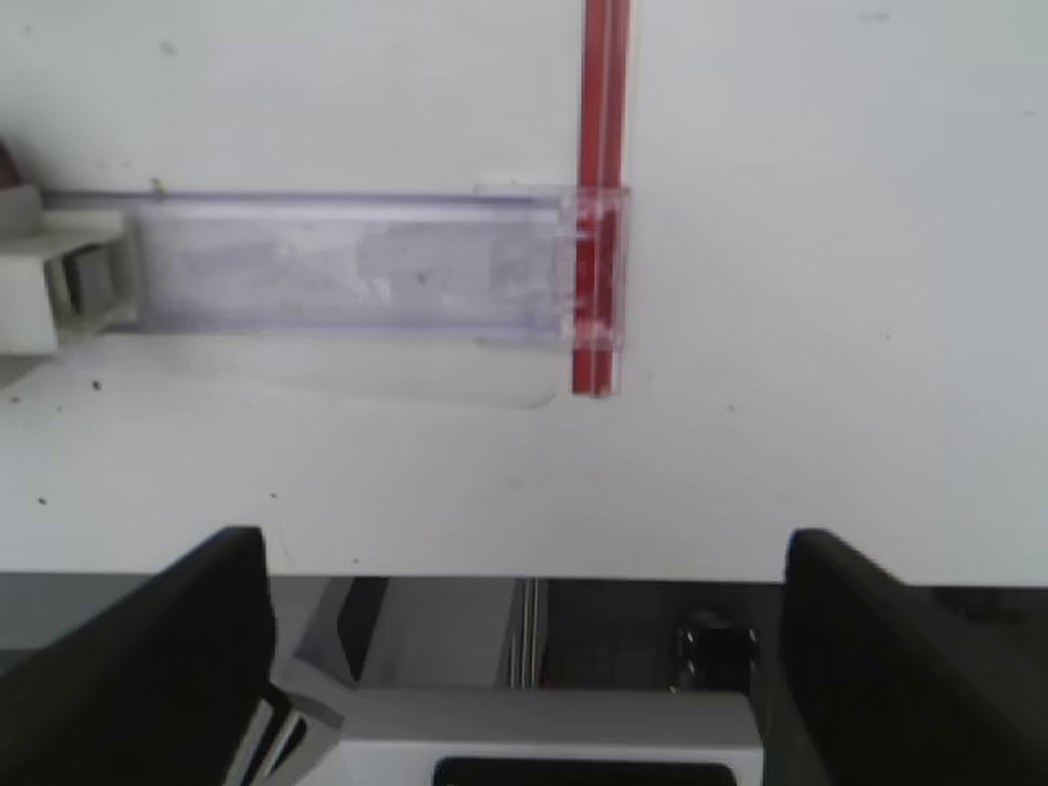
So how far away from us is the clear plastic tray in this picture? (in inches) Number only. 7.7
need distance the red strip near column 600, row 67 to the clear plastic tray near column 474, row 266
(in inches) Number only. 2.1
